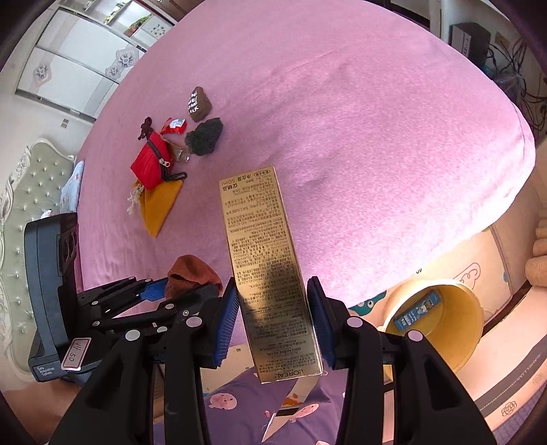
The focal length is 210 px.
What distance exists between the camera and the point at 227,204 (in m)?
0.119

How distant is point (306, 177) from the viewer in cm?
24.8

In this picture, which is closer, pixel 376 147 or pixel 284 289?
pixel 284 289

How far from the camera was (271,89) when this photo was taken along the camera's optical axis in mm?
299

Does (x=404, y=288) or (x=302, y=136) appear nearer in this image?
(x=302, y=136)

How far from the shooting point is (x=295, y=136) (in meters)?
0.264

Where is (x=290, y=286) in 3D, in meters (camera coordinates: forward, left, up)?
(0.104, -0.009, -0.029)

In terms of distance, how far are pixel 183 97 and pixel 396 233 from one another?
0.567 m

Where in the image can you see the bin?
[461,325]

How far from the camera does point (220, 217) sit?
31.0 cm

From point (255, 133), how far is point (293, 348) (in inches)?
11.68

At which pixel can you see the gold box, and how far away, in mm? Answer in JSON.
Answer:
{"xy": [267, 270], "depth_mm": 107}

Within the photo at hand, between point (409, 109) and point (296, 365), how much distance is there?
0.946 feet

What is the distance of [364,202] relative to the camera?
0.689 feet

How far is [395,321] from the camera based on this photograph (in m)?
0.556

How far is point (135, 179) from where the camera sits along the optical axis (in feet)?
1.610

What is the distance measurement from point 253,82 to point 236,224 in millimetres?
345

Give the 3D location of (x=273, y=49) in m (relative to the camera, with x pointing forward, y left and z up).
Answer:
(0.314, -0.003, 0.370)

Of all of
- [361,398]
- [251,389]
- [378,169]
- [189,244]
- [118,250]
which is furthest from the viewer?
[118,250]
